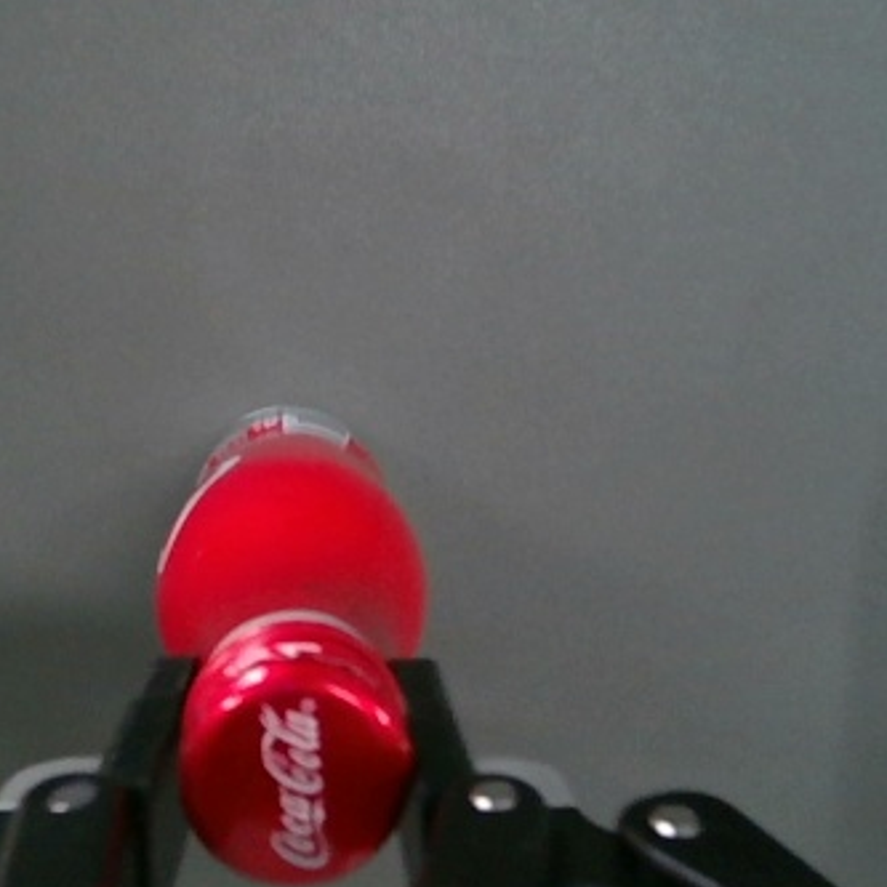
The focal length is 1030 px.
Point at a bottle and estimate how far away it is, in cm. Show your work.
Pixel: (291, 571)
Edge pixels: (166, 645), (416, 645)
Apparent size = 416 - 166 = 250 px
True size ≈ 4.0 cm
Depth = focal length · true size / apparent size = 1030 · 4.0 / 250 = 16.5 cm
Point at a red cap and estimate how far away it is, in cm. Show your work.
Pixel: (296, 747)
Edge pixels: (296, 616), (296, 883)
Apparent size = 883 - 616 = 267 px
True size ≈ 3.2 cm
Depth = focal length · true size / apparent size = 1030 · 3.2 / 267 = 12.3 cm
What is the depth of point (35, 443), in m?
0.29
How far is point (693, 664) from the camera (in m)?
0.31
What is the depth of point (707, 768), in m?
0.32
